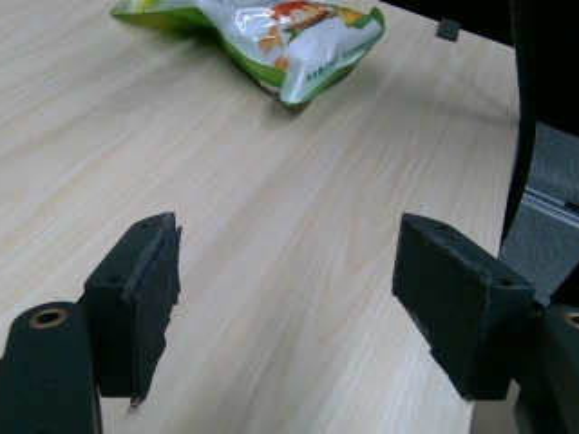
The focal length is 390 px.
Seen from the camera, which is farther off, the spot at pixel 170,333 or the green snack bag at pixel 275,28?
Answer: the green snack bag at pixel 275,28
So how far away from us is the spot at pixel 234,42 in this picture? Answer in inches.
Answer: 10.8 inches
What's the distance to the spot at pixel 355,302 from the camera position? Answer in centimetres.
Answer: 19.4 centimetres
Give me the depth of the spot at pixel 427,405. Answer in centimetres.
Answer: 16.9 centimetres
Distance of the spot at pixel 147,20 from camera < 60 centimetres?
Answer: yes
